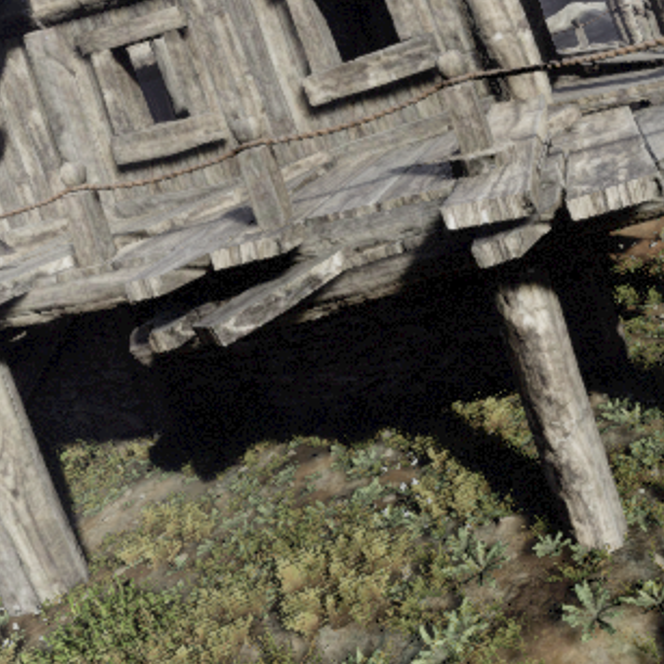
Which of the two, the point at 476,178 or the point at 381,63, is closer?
the point at 476,178

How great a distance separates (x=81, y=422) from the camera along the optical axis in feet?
29.2

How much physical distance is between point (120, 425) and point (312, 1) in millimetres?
5403

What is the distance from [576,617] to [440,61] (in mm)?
3446

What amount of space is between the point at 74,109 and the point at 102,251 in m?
3.05

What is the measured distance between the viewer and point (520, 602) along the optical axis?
4.78m

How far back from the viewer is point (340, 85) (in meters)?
6.32

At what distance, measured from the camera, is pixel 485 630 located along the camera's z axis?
15.2ft

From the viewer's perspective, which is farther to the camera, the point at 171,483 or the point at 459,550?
the point at 171,483

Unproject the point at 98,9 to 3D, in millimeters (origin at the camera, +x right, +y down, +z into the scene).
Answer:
(-2507, -3464, 7050)

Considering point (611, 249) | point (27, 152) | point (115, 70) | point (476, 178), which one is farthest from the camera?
point (611, 249)

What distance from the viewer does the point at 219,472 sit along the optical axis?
7.62 meters

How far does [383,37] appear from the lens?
483 inches

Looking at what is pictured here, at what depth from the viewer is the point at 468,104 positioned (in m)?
4.11

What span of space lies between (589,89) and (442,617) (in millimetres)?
5014

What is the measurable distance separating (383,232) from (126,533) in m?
4.51

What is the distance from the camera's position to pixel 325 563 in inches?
225

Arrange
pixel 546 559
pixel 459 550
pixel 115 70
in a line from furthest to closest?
pixel 115 70 > pixel 459 550 > pixel 546 559

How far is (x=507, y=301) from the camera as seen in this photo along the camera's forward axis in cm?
441

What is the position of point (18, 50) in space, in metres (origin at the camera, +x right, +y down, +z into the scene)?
(-3.51, -3.17, 7.52)

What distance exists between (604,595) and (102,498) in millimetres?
5436

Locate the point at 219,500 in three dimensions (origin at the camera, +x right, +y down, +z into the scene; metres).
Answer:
(-1.04, 1.51, 7.16)
